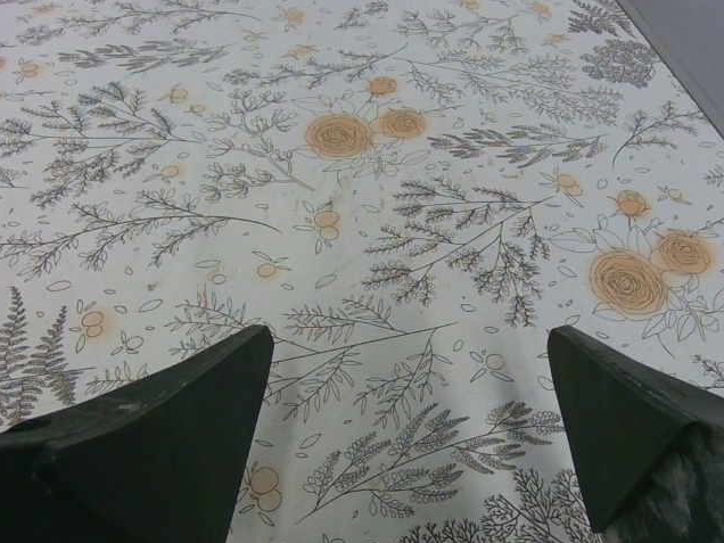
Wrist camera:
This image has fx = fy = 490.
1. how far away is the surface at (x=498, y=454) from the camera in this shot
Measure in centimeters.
Around 19.1 cm.
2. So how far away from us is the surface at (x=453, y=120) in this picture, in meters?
About 0.306 m from the camera.
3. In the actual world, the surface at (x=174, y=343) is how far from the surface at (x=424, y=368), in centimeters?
About 11.0 cm.
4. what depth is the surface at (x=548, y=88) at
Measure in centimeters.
The camera is 32.5 cm from the surface at (x=548, y=88).
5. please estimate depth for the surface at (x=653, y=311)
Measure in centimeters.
The surface at (x=653, y=311) sits about 22.5 cm away.
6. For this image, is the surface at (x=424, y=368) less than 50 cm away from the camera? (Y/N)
Y.
